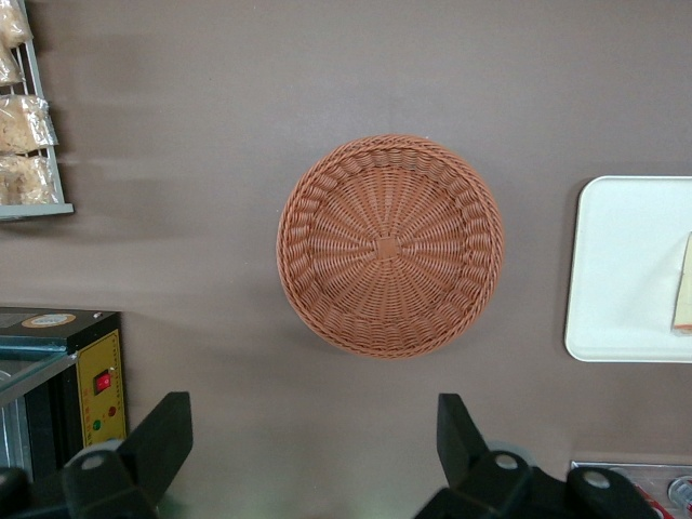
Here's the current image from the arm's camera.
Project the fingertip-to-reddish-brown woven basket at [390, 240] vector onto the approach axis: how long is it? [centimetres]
42.3

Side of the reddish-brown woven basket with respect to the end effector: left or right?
right

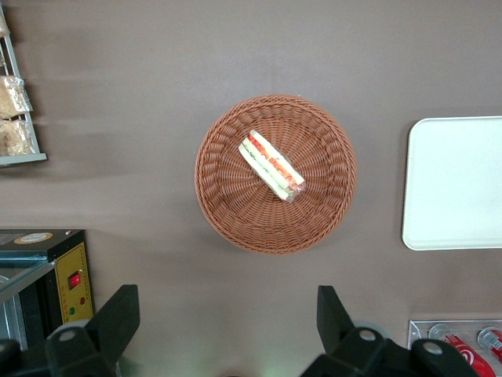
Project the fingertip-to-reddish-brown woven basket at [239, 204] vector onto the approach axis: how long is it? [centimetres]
44.0

